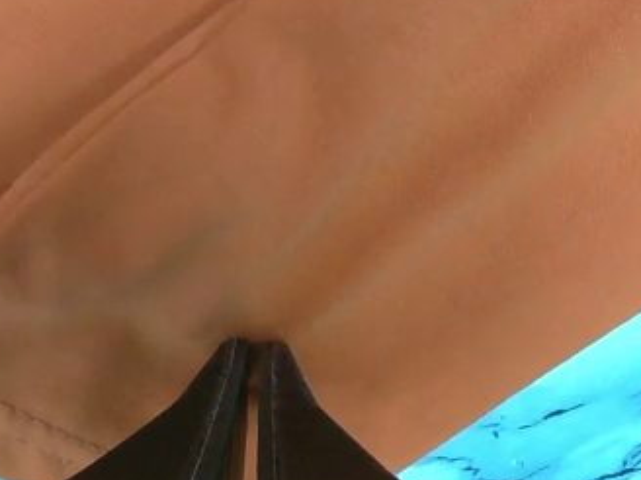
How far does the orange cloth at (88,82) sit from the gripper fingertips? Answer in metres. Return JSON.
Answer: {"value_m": 0.060}
